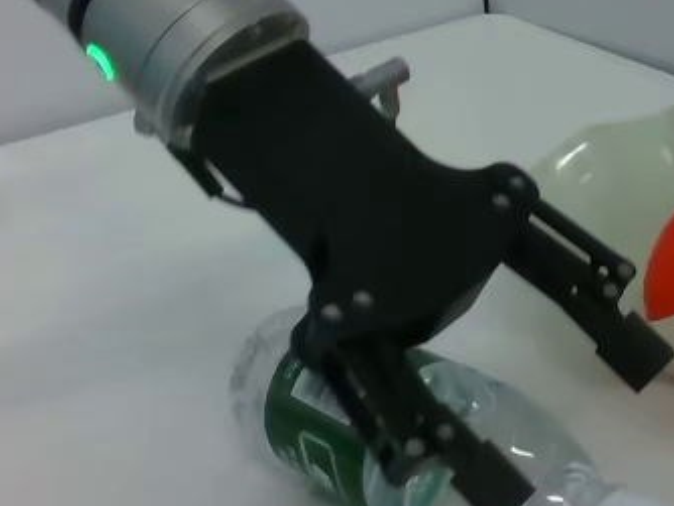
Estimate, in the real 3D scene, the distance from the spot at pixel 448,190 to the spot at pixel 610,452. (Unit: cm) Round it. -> My estimate is 17 cm.
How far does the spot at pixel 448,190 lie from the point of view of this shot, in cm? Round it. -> 34 cm or so.
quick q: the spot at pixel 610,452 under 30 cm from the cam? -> No.
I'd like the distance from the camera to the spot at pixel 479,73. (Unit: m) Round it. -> The depth is 0.86 m.
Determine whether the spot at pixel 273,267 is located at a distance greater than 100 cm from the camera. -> No.
